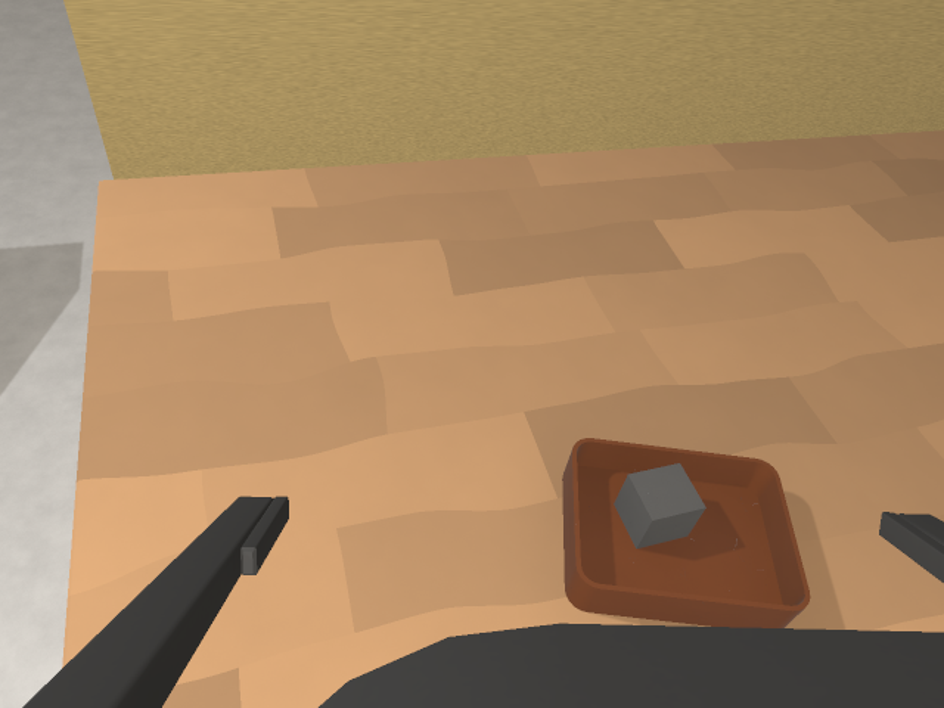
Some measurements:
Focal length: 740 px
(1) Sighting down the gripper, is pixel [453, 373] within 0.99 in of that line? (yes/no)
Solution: No.
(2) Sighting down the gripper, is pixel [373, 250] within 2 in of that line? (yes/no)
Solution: No.
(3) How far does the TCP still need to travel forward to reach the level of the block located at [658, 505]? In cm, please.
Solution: 24.4 cm.
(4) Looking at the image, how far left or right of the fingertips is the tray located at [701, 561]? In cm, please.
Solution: Right by 10.9 cm.
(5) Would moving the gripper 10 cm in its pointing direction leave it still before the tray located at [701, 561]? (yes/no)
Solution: Yes.
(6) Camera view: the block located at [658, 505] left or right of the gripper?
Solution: Right.
